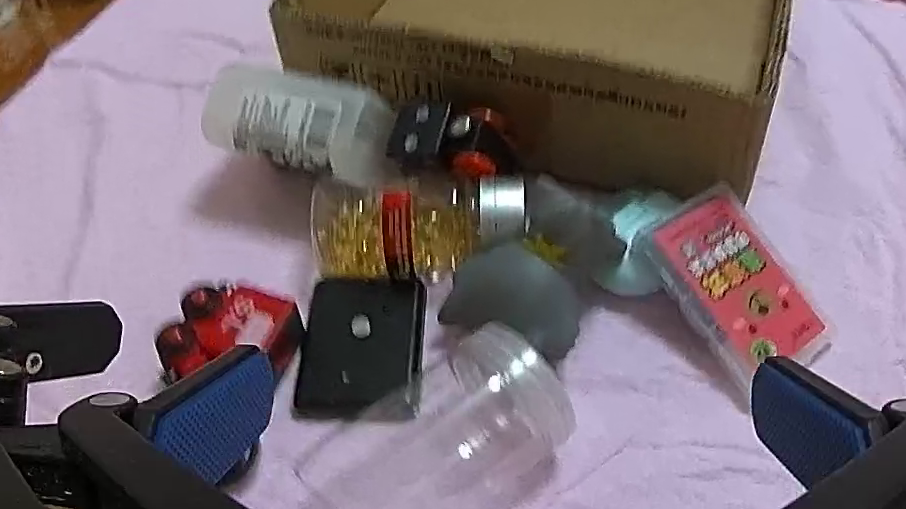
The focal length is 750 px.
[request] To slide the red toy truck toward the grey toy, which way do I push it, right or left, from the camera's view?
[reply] right
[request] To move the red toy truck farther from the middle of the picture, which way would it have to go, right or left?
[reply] left
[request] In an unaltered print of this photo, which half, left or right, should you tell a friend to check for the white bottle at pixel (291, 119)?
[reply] left
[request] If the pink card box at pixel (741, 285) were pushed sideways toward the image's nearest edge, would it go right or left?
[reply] right
